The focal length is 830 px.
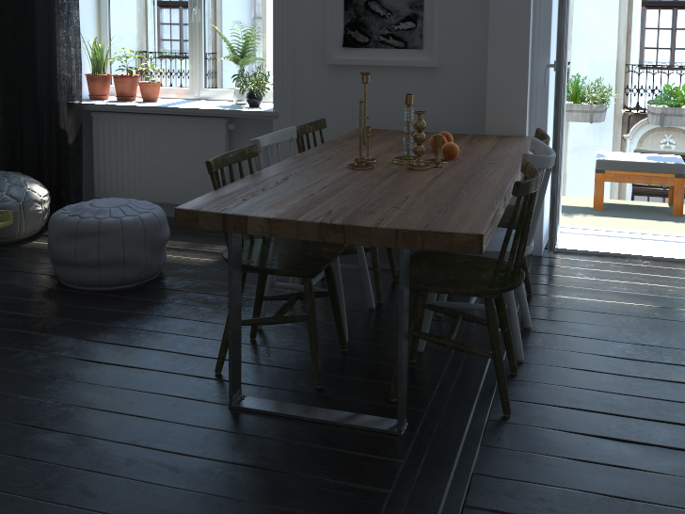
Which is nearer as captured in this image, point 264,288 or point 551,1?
point 264,288

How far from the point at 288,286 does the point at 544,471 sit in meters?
1.40

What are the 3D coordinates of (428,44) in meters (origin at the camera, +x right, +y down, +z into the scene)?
(0.51, -1.23, 4.73)

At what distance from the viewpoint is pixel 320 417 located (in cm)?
291

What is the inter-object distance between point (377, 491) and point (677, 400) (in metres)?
1.25

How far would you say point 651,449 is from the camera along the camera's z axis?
2764mm

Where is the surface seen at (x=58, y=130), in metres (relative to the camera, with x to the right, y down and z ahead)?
(-1.90, -0.84, 5.48)

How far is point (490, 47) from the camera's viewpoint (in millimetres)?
4439

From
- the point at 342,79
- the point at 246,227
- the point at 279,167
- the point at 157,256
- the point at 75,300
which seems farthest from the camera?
the point at 342,79

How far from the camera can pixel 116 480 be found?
2550mm

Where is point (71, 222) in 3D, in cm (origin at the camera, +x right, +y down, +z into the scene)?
(-134, -17, 411)

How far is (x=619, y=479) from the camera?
259 cm

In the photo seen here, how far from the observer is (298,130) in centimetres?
399

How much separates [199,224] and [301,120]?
8.11ft

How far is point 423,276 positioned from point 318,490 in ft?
2.75

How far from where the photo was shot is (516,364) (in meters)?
3.27

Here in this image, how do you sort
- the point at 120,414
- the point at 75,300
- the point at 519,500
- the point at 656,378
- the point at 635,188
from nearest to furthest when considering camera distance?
the point at 519,500
the point at 120,414
the point at 656,378
the point at 75,300
the point at 635,188

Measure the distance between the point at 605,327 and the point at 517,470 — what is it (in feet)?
4.41

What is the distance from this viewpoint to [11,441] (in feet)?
9.05

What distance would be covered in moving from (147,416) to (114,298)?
127cm

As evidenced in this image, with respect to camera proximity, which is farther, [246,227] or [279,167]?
[279,167]

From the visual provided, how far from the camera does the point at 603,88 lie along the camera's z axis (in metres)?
6.11
